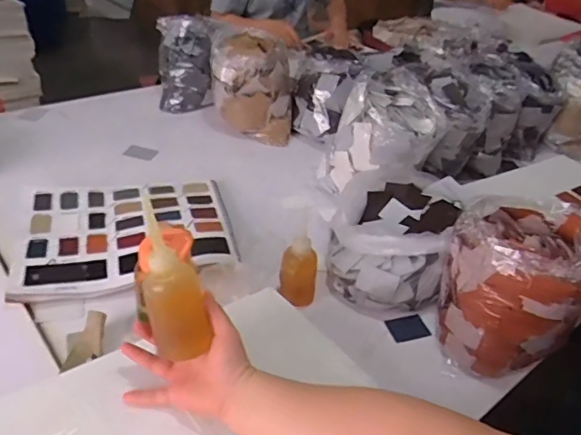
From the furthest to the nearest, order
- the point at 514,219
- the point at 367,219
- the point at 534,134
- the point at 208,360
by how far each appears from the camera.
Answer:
the point at 534,134
the point at 367,219
the point at 514,219
the point at 208,360

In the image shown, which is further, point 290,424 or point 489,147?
point 489,147

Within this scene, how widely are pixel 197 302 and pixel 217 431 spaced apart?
0.448ft

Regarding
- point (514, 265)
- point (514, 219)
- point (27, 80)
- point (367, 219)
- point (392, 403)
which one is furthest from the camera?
point (27, 80)

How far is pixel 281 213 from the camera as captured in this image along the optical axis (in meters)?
1.097

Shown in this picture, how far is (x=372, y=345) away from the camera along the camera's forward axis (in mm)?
844

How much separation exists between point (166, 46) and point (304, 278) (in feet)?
2.768

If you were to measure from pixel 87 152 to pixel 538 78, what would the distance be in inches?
43.71

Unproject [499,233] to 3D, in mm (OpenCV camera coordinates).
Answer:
(329, 25, 808)

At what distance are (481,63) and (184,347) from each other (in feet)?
3.443

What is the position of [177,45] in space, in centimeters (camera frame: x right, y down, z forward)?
(-29.5, -45.0, 134.9)

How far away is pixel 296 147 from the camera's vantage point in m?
1.283

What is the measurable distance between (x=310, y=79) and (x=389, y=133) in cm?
40.3

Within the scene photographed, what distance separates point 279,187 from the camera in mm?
1160

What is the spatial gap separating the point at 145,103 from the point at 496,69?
907 mm

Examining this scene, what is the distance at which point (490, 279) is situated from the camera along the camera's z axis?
2.360 ft

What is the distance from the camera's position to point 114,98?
136.2 cm

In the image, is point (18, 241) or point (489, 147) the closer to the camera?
point (18, 241)

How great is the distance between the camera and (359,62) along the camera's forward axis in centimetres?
129.3

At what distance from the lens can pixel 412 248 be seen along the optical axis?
2.753ft

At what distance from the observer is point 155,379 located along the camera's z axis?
57.7 centimetres

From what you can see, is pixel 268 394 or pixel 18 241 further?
pixel 18 241

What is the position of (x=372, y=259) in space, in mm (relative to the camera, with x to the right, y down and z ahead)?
(138, 70, 862)
